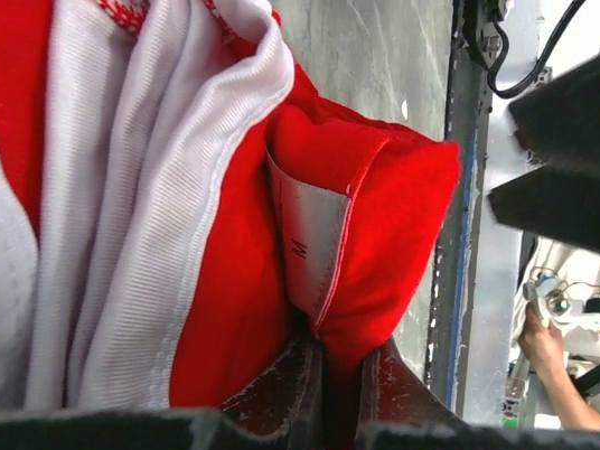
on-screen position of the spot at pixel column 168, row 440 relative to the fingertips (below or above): below
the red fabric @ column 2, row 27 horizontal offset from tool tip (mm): left: 36
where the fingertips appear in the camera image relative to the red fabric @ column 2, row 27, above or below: below
